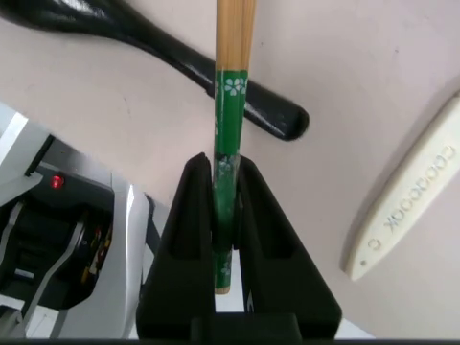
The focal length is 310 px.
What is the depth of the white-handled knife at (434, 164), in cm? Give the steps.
Real span: about 2.4 cm
Opposite edges: (412, 147), (452, 178)
Span in the image = sqrt((452 - 412)^2 + (178 - 147)^2) = 51 px
Depth = focal length * real span / span in the image = 310 * 2.4 / 51 = 14.6 cm
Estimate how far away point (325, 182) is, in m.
0.153
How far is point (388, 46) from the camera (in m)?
0.141
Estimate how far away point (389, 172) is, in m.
0.156
